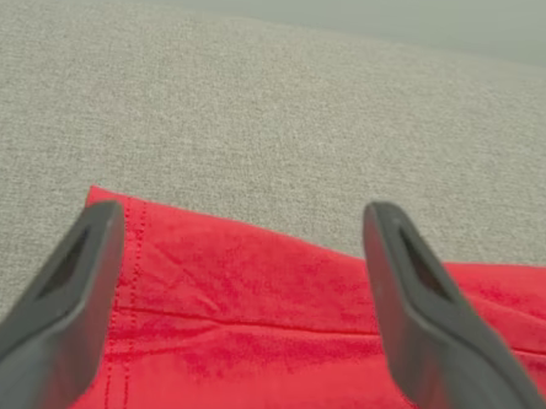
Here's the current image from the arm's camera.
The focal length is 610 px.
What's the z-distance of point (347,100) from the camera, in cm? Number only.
32.8

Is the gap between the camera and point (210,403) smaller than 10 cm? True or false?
False

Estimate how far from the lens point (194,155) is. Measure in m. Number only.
0.254

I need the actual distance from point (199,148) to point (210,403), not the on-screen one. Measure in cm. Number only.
13.2

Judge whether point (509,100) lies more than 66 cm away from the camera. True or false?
False

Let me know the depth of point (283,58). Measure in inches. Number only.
14.0

